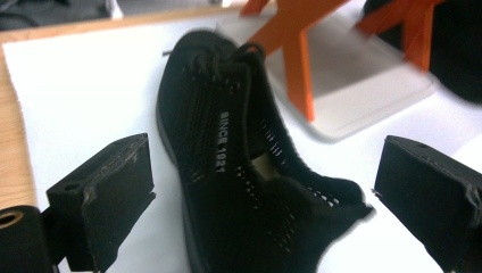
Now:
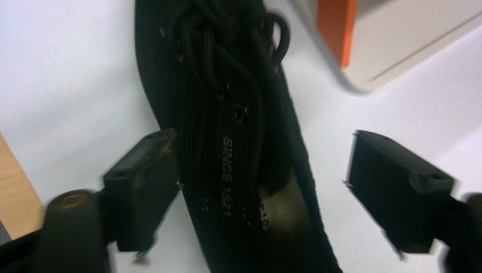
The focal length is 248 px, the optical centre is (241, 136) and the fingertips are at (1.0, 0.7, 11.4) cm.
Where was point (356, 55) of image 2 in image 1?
[319, 117]
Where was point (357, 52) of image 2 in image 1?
[320, 115]
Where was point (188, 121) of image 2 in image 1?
[195, 116]
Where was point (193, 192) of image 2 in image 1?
[186, 171]
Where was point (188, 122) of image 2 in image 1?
[195, 117]
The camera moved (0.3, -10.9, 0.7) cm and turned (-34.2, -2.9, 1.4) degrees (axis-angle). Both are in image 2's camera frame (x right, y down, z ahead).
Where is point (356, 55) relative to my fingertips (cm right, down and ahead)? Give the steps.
Same point in image 1: (319, 117)
Lens distortion: small
With the camera's turn undone = (319, 117) rotated by (34.2, 2.9, -1.4) degrees = (355, -68)
Parallax in y = -68 - 55 = -123 px
Pixels from centre = -68 - 136 = -204 px
Depth = (focal length · move down - pixels from centre · move ahead) / parallax = (248 · (-10.9) - (-204) · 0.7) / (-123) = (-2703.2 - (-142.8)) / (-123) = -2560.4 / (-123) = 20.8 cm
Right of the camera ≈ 9.8 cm
Down from the camera ≈ -6.9 cm
From the fingertips = (right, down, depth) - fingertips = (9.8, -6.9, 20.8) - (1.0, 0.7, 11.4) = (8.8, -7.6, 9.4) cm
Between the fingers? no
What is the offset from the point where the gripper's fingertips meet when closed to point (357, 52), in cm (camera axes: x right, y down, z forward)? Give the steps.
Same point in image 1: (320, 115)
Lens distortion: small
With the camera's turn undone = (320, 115) rotated by (34.2, 2.9, -1.4) degrees = (357, -71)
Parallax in y = -71 - 52 = -123 px
Pixels from centre = -71 - 136 = -207 px
Depth = (focal length · move down - pixels from centre · move ahead) / parallax = (248 · (-10.9) - (-207) · 0.7) / (-123) = (-2703.2 - (-144.9)) / (-123) = -2558.3 / (-123) = 20.8 cm
Right of the camera ≈ 9.9 cm
Down from the camera ≈ -7.1 cm
From the fingertips = (right, down, depth) - fingertips = (9.9, -7.1, 20.8) - (1.0, 0.7, 11.4) = (8.9, -7.8, 9.4) cm
Between the fingers? no
